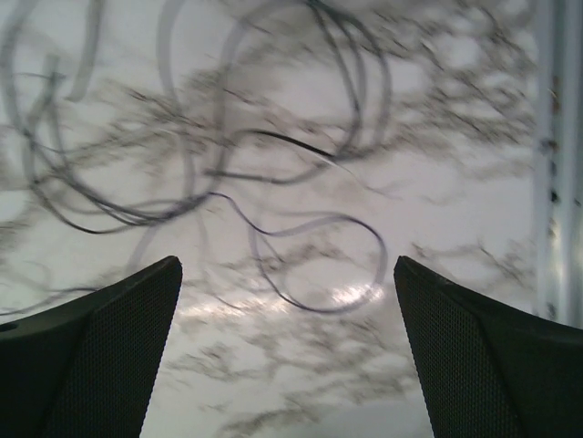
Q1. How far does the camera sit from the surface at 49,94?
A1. That's 28.4cm.

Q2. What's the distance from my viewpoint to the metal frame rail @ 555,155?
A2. 27.7cm.

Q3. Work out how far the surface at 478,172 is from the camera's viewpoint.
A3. That's 27.4cm.

